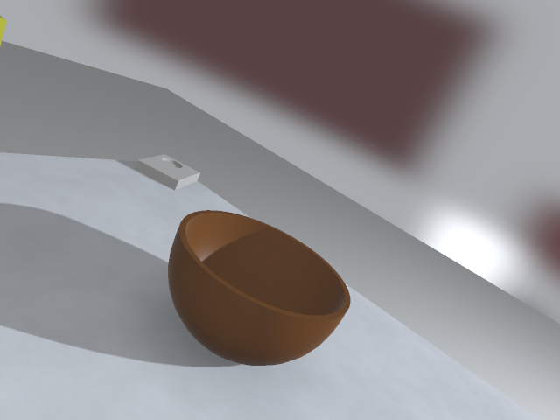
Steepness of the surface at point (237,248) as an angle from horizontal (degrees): 74
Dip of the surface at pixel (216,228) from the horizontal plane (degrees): 85
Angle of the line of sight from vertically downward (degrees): 74
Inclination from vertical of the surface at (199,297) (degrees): 6
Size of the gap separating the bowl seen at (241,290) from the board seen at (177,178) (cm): 19.6
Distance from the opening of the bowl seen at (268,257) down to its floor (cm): 5.9
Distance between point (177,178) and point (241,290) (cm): 22.9
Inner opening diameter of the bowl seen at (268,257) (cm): 12.2
